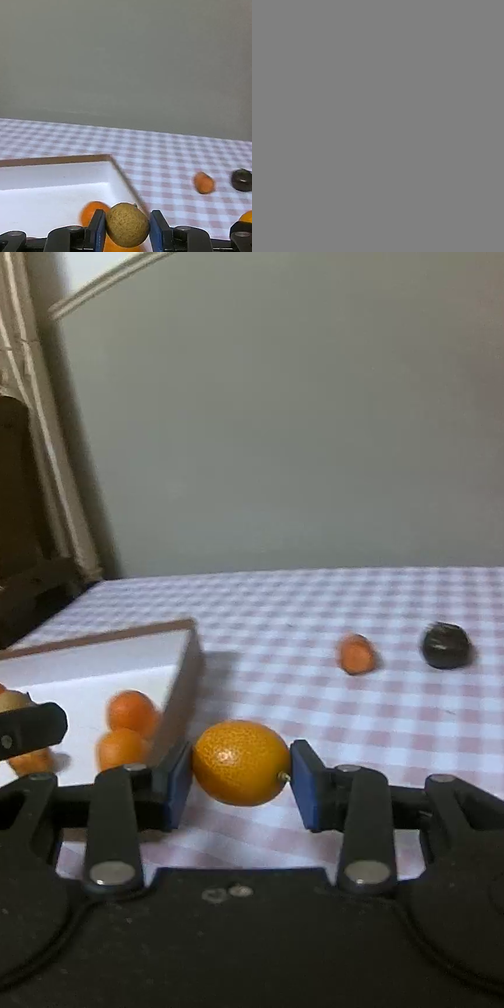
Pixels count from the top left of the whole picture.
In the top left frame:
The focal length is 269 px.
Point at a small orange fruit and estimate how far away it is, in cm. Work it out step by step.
Pixel: (202, 182)
Edges: (193, 177), (214, 191)
Size in pixels = sqrt((214 - 193)**2 + (191 - 177)**2) = 25 px
Actual size ~ 3.8 cm
Distance from the camera = focal length * actual size / size in pixels = 269 * 3.8 / 25 = 40.9 cm
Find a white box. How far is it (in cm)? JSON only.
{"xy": [13, 187], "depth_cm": 34.0}
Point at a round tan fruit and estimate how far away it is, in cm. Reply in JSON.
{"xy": [127, 223], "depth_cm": 13.4}
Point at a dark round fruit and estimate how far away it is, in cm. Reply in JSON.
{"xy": [242, 179], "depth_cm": 38.6}
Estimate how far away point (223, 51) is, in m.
0.56
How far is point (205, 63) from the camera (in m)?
0.58
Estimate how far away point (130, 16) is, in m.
0.55
